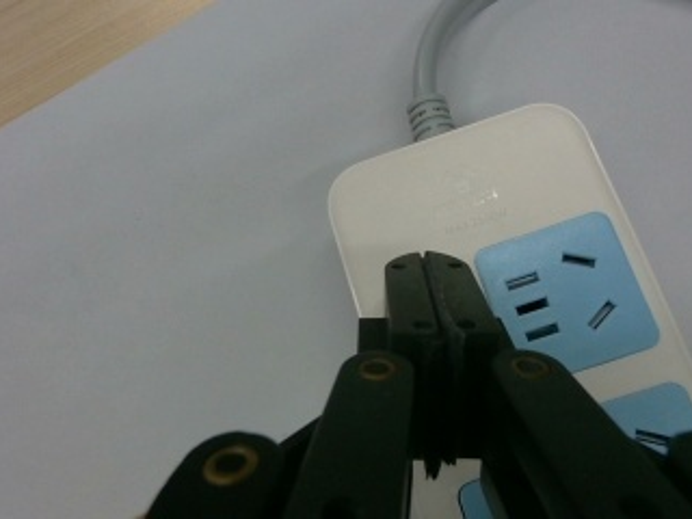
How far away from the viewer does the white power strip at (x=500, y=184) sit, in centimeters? Approximately 11.6 centimeters.
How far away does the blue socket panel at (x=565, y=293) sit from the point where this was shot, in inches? I'd estimate 4.2 inches.
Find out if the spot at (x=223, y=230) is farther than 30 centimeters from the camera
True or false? false
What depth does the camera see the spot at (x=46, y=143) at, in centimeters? It's 18.3 centimeters away.
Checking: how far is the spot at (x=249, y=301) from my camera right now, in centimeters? Depth: 15.4 centimeters.
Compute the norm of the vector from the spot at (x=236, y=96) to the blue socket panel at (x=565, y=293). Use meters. 0.130 meters or so.
